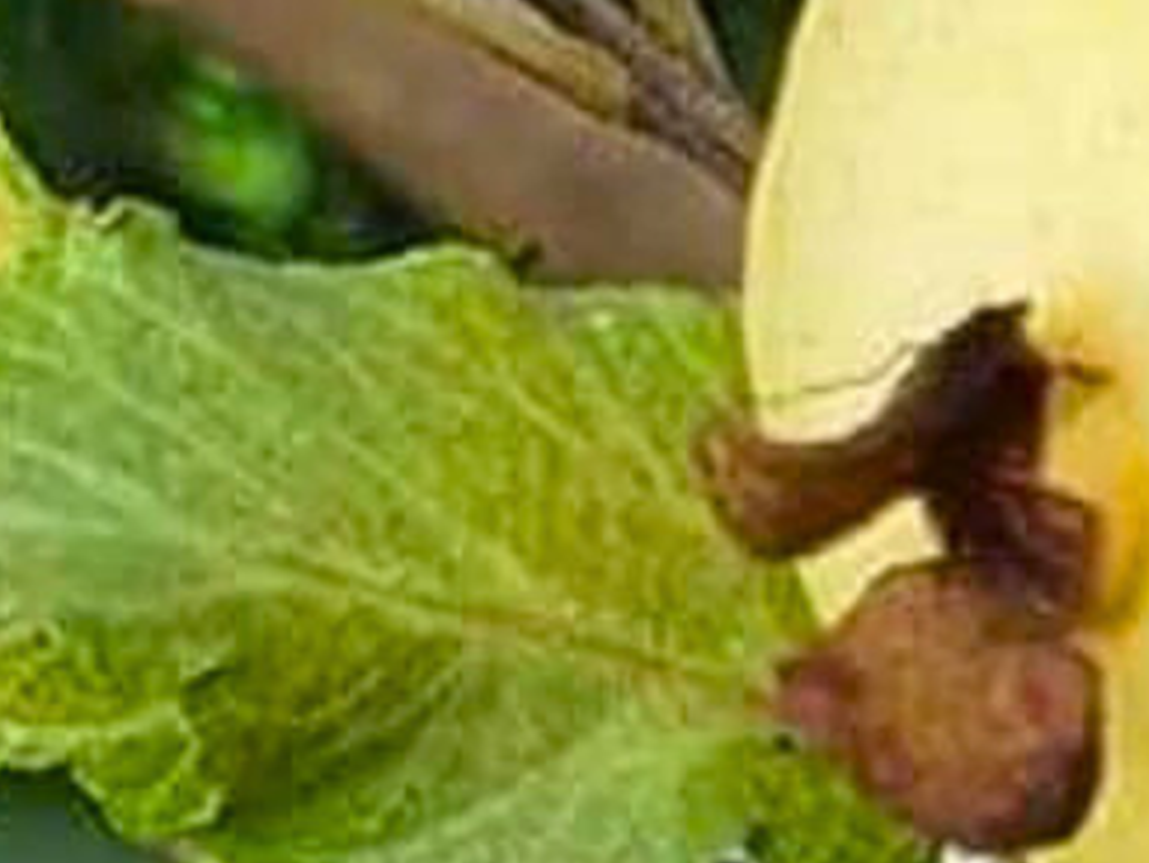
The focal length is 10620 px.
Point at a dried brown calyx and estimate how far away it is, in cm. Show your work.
Position in the image: (956, 616)
Edges: (911, 365), (998, 852)
Size in pixels = √((998 - 911)² + (852 - 365)²) = 495 px
Actual size ≈ 1.9 cm
Depth = focal length × actual size / size in pixels = 10620 × 1.9 / 495 = 40.8 cm
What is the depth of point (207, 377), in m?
0.45
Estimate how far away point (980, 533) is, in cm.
41.9
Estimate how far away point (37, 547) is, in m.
0.44
